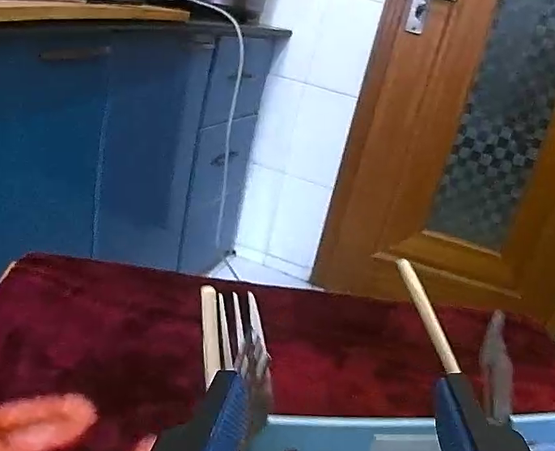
How far is the dark red cloth seen at column 74, row 349 from me, looking through this camera (mm)? 336
How far is the knife seen at column 497, row 365 from me, looking through this camera (mm)? 184
How far is the wooden chopstick seen at column 430, row 321 from me, looking through this camera (mm)? 184
